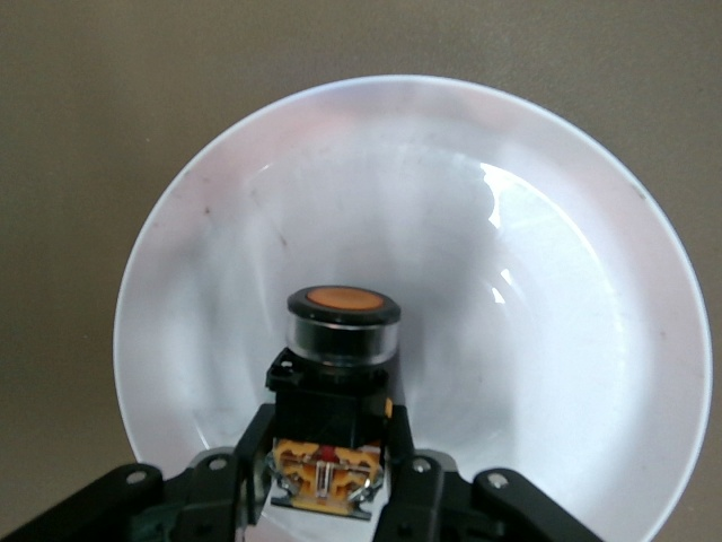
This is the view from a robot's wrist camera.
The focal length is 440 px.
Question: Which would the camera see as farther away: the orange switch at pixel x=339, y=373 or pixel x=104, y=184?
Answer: Pixel x=104, y=184

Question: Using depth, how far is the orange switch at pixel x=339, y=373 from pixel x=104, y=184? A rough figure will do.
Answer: 11 centimeters

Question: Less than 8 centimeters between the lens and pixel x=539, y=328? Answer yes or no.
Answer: No

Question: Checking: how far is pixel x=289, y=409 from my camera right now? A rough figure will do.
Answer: 13 centimeters

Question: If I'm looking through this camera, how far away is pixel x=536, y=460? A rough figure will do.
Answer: 15 centimeters

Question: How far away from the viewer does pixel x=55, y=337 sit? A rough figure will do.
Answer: 17 centimeters

